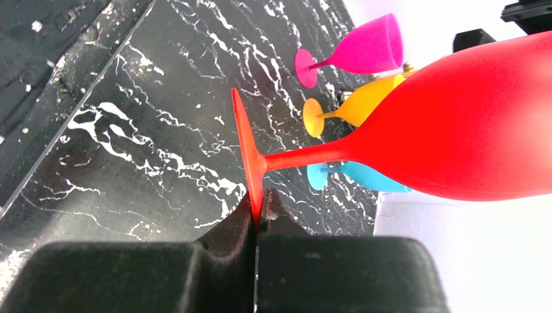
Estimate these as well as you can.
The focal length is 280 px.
**Question:** I want the one farther from the camera, the point at <282, 140> or the point at <446, 139>.
**Answer:** The point at <282, 140>, I'd say.

**Question:** I want the one farther from the camera, the point at <287, 21> or the point at <82, 163>.
**Answer:** The point at <287, 21>, I'd say.

**Question:** I want the one farther from the camera, the point at <97, 190> or the point at <445, 274>.
**Answer:** The point at <445, 274>, I'd say.

**Question:** depth from camera for the point at <451, 233>
(in meters)
**Answer:** Somewhere near 0.669 m.

**Question:** In three-dimensional space, how far apart are the point at <451, 233> and the point at <282, 140>, in meters?
**Answer:** 0.504 m

